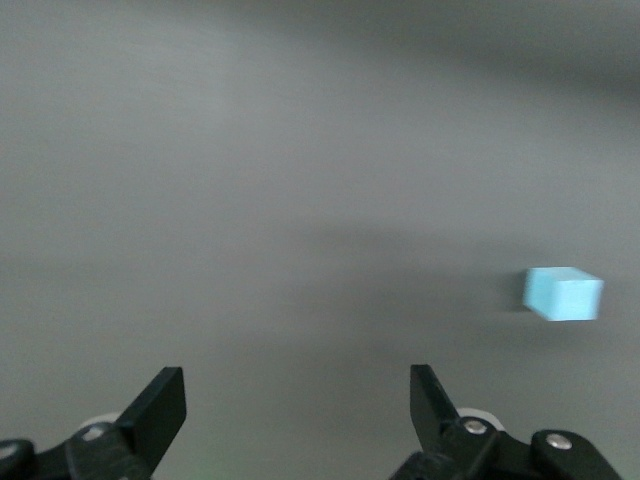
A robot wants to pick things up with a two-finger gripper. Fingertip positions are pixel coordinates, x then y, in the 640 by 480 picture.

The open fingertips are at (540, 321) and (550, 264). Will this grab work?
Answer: Yes

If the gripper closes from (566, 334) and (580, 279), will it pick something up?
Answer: No

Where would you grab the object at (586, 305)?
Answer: [[542, 321], [556, 264]]

